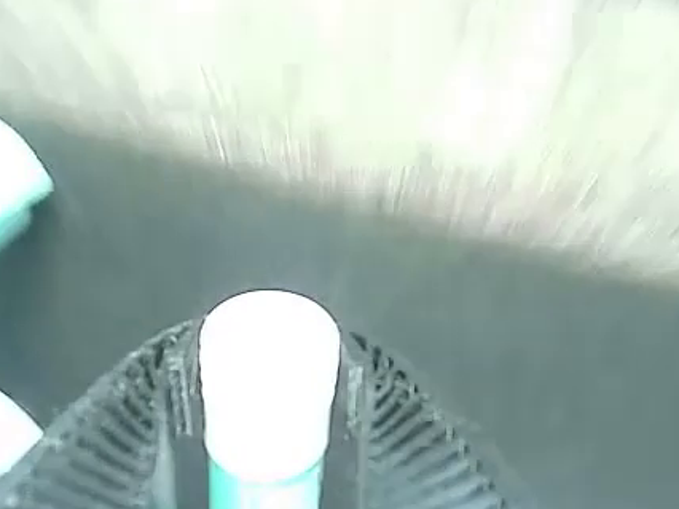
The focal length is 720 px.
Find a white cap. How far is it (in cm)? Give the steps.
Position in the image: (268, 342)
Edges: (203, 386), (335, 386)
Size in the image = 335 - 203 = 132 px
Real size ≈ 2.2 cm
Distance from the camera = focal length × real size / size in the image = 720 × 2.2 / 132 = 12.0 cm
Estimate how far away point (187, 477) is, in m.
0.110
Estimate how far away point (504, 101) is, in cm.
24.4
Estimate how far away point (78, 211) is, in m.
0.234
